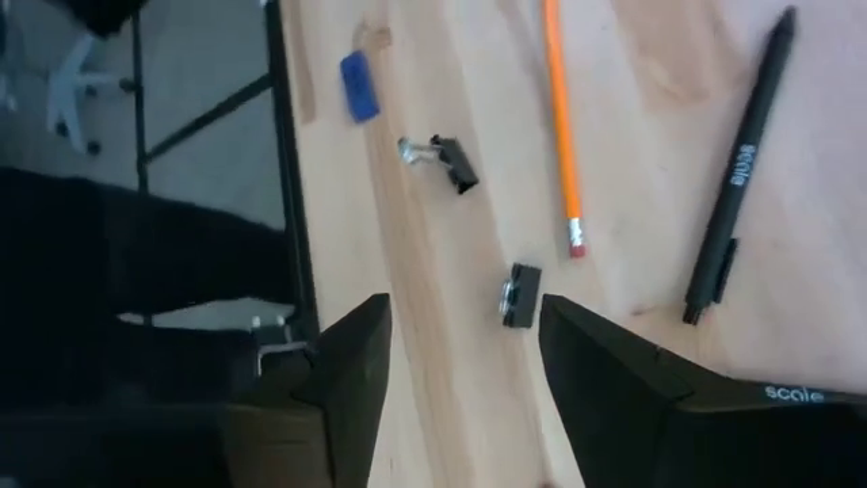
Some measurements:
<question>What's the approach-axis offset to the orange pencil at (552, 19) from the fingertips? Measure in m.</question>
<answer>0.178 meters along the approach axis.</answer>
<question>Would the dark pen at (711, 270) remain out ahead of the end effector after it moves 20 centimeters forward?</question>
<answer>no</answer>
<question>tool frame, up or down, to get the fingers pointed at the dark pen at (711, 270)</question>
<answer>To aim directly at the dark pen at (711, 270), the end effector must shift, in its own frame, down.</answer>
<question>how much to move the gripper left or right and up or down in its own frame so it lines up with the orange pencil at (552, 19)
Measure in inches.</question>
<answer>It's 2.2 inches to the right and 3.3 inches up in the gripper's frame.</answer>
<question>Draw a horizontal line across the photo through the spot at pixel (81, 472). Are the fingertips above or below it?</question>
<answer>In the photo, the fingertips are above the spot at pixel (81, 472).</answer>
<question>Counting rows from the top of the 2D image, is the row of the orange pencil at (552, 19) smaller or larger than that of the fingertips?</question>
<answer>The row number is smaller for the orange pencil at (552, 19).</answer>
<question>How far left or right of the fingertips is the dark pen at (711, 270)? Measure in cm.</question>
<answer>It comes to 11.1 centimeters to the right.</answer>
